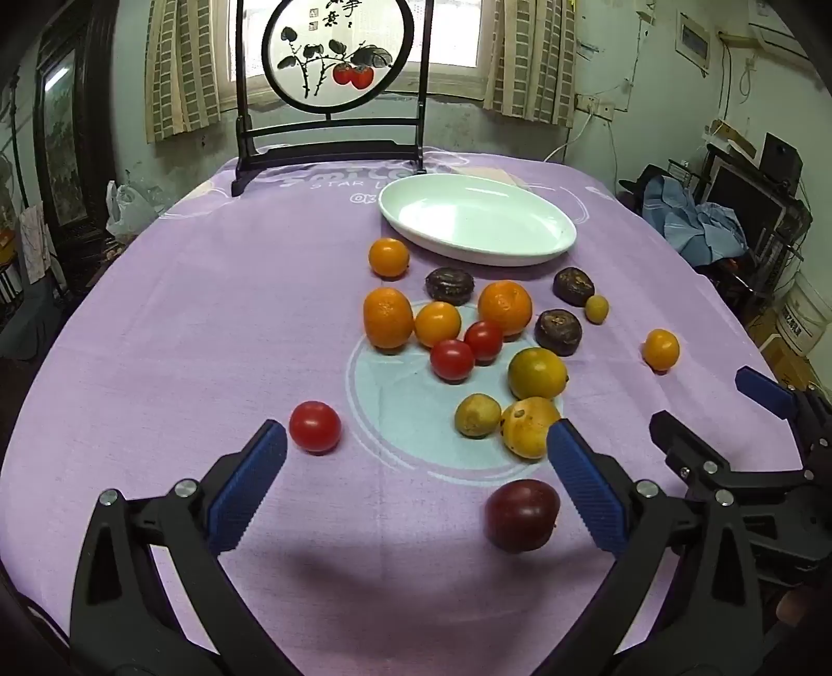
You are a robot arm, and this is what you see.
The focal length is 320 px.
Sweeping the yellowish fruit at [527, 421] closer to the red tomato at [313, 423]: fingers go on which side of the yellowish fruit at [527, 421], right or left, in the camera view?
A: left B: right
B

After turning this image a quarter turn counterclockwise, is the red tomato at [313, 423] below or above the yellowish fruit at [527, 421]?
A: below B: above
A

